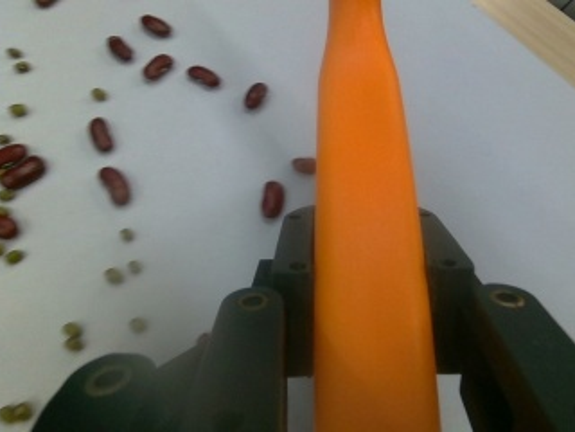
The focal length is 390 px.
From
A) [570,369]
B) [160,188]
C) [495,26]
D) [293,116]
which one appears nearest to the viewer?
[570,369]

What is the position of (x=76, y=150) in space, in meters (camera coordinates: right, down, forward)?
(-0.082, -0.026, 0.159)

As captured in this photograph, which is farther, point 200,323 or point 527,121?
point 527,121

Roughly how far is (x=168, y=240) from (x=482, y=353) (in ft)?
0.370

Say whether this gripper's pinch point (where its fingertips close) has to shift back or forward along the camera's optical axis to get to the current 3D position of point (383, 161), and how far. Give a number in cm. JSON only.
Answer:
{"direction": "back", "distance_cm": 2.7}

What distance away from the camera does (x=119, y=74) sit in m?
0.180

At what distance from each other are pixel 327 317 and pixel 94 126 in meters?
0.132

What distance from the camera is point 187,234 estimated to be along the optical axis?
147 millimetres

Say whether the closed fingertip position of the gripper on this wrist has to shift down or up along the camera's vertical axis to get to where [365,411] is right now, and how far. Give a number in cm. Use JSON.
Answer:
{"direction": "down", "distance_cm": 2.6}

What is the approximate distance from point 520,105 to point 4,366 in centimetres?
24.2

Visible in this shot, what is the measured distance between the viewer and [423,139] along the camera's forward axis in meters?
0.179

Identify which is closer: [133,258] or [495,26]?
[133,258]

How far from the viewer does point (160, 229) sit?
0.147 metres

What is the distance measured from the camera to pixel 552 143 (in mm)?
185

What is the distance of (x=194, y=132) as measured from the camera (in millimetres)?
169

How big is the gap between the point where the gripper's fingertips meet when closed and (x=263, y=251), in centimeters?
4.5

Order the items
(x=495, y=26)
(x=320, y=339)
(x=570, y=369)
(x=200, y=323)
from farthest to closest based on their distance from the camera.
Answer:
(x=495, y=26), (x=200, y=323), (x=320, y=339), (x=570, y=369)

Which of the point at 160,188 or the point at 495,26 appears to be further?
the point at 495,26

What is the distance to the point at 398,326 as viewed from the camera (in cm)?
6.9

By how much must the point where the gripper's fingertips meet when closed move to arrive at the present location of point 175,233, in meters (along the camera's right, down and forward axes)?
(-0.060, 0.000, 0.035)

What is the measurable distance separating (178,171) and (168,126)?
0.023 m

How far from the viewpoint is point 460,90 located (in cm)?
19.6

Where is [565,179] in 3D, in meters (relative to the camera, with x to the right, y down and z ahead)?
(0.133, -0.018, 0.175)

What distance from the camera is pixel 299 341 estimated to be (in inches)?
3.03

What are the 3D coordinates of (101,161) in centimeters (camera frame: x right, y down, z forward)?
(-7.2, -2.1, 15.8)

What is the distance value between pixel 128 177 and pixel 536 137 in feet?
0.625

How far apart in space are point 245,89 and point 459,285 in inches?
5.55
